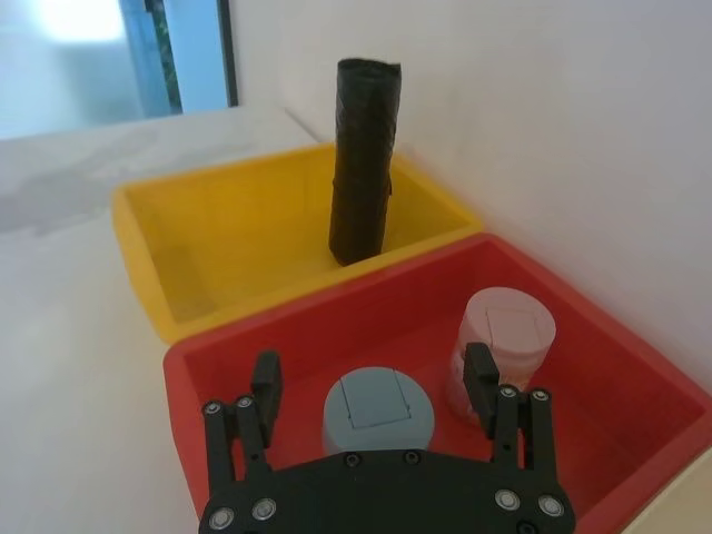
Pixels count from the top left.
The Euclidean distance from the spot at pixel column 635, row 279 to the pale lid at column 506, row 332 measures 10 cm.
The estimated depth of the grey lid at column 377, row 413 from the camera is 20 cm.
The picture puts the pale lid at column 506, row 332 at a depth of 23 cm.
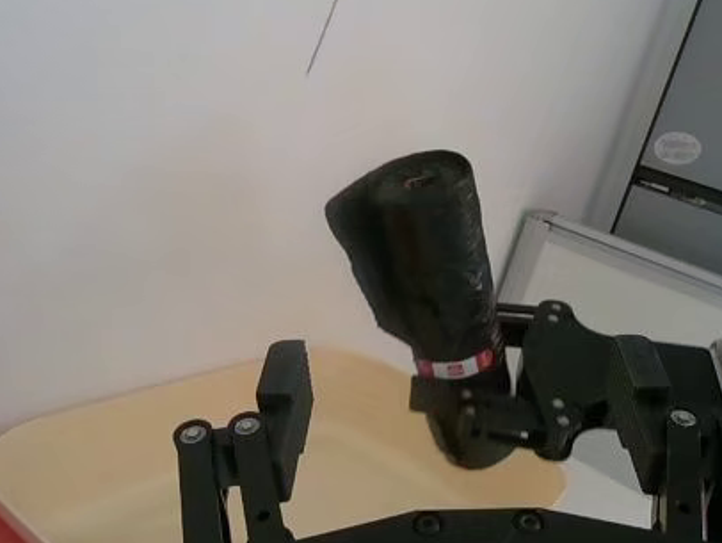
The Euclidean distance from the spot at pixel column 310, row 59 to the spot at pixel column 324, row 367 measures 29 cm.
The estimated depth of the spot at pixel column 397, row 68 from the camera is 55 cm.
The picture puts the spot at pixel column 134, row 257 at a depth of 43 cm.
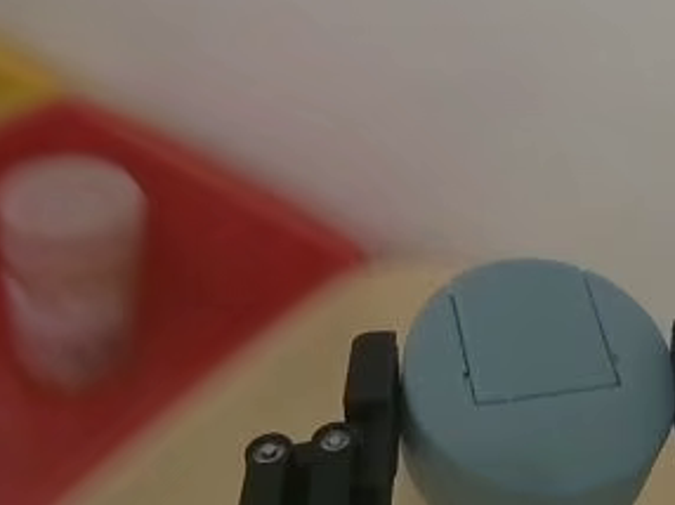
The Euclidean distance from the smooth grey-blue plastic lid at column 532, row 385 to the spot at pixel column 79, row 140 measures 33 cm.
The estimated depth of the smooth grey-blue plastic lid at column 532, row 385 from the camera is 16 cm.
The picture puts the spot at pixel column 520, row 76 at a depth of 33 cm.
